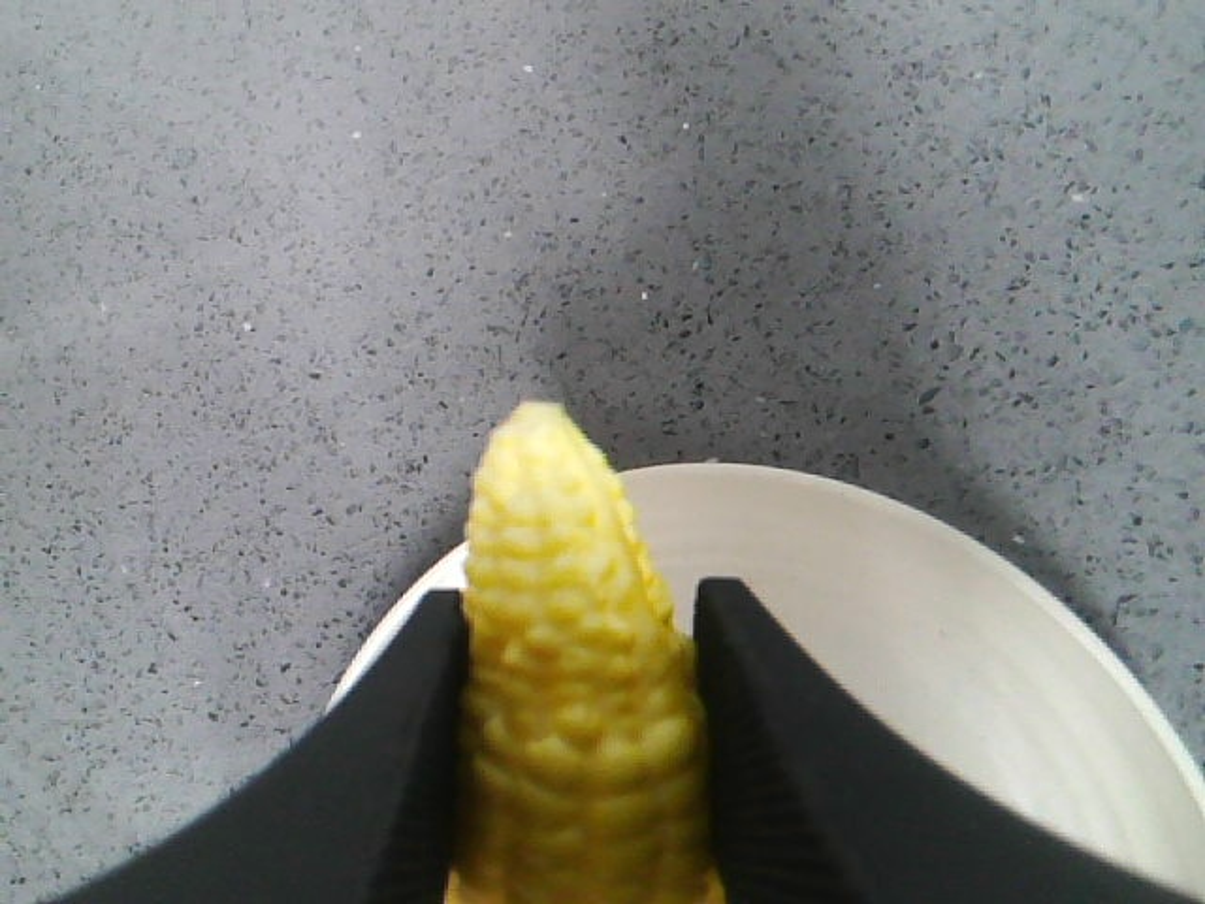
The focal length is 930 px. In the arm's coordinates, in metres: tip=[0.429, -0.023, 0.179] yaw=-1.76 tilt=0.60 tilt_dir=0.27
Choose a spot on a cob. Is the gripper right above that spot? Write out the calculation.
Cob: at (584, 752)
Spot straight below the gripper: (705, 600)
Error right in the picture ≈ 0.008 m (measured in the arm's xy plane; from this camera angle, the point appears left of the landing spot)
Error up in the picture ≈ -0.008 m
Picture right, in the arm's axes = (cos(yaw), sin(yaw)) = (cos(-1.76), sin(-1.76)) = (-0.188, -0.982)
Picture up, in the arm's axes = (-sin(yaw), cos(yaw)) = (0.982, -0.188)
Move = error right × picture right + error up × picture up = 0.008 × (-0.188, -0.982) + (-0.008) × (0.982, -0.188) = (-0.009, -0.006) m
Goal = tip + move = (0.429, -0.023) + (-0.009, -0.006) = (0.420, -0.029) m
Distance to move = √((-0.009)² + (-0.006)²) = 0.011 m
Lined up (within 0.02 m)? 0.011 < 0.02, so yes
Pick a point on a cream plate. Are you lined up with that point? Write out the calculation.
Cream plate: at (938, 635)
Spot straight below the gripper: (705, 600)
Error right in the picture ≈ 0.051 m
Error up in the picture ≈ -0.006 m
Picture right, in the arm's axes = (cos(yaw), sin(yaw)) = (cos(-1.76), sin(-1.76)) = (-0.188, -0.982)
Picture up, in the arm's axes = (-sin(yaw), cos(yaw)) = (0.982, -0.188)
Move = error right × picture right + error up × picture up = 0.051 × (-0.188, -0.982) + (-0.006) × (0.982, -0.188) = (-0.015, -0.049) m
Goal = tip + move = (0.429, -0.023) + (-0.015, -0.049) = (0.414, -0.072) m
Distance to move = √((-0.015)² + (-0.049)²) = 0.051 m
Lined up (within 0.02 m)? 0.051 ≥ 0.02, so no
